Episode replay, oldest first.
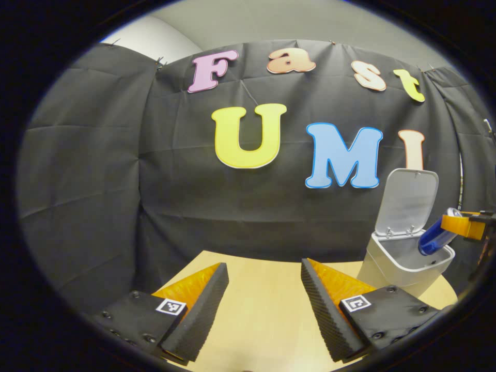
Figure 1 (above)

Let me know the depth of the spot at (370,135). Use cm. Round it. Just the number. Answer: 61
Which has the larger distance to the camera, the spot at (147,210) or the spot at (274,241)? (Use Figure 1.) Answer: spot at (147,210)
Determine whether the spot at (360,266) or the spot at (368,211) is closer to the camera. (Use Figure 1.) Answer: spot at (360,266)
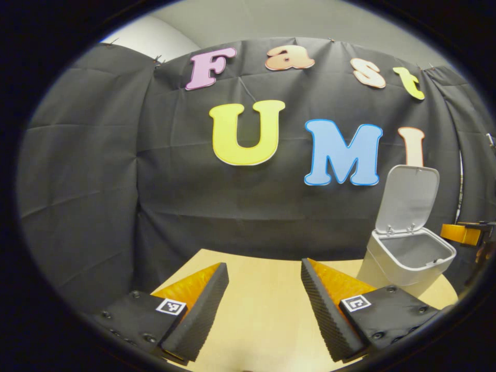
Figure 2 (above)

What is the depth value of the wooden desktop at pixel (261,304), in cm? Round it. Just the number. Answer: 42
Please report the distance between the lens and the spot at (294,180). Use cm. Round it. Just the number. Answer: 73
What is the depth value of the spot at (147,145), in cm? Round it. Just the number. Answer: 87
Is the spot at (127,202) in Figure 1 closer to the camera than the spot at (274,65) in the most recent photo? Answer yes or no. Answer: No.
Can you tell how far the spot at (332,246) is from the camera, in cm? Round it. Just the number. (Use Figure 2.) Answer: 72
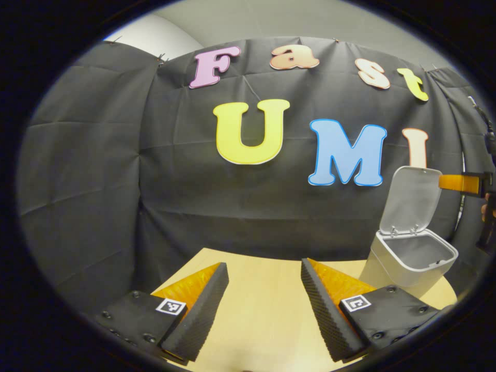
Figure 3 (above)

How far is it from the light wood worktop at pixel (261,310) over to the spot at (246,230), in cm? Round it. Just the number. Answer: 47
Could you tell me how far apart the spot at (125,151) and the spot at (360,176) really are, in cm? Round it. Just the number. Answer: 125
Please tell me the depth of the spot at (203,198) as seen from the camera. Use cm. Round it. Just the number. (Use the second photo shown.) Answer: 84
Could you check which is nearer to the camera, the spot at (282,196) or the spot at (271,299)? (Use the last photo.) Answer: spot at (271,299)
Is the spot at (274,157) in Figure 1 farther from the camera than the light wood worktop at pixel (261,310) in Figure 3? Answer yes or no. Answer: Yes.
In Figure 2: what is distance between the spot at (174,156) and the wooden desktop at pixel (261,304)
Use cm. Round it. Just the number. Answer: 89
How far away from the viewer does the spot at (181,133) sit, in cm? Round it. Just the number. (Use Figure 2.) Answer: 81
